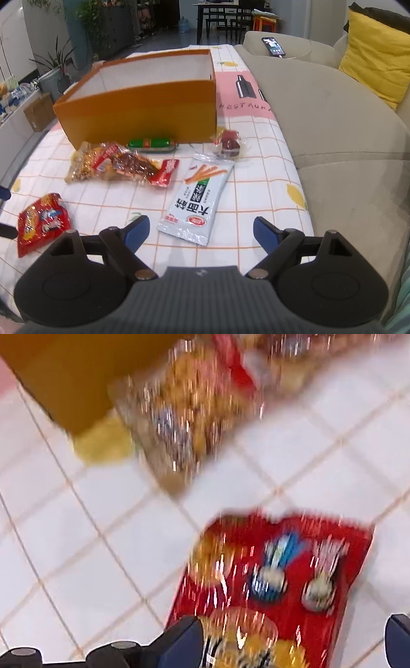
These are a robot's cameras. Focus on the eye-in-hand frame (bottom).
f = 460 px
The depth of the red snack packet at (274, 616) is 199mm.
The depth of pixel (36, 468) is 303mm.
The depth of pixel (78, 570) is 263mm.
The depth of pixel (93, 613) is 250mm.
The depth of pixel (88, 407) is 290mm.
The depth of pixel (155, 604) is 243mm.
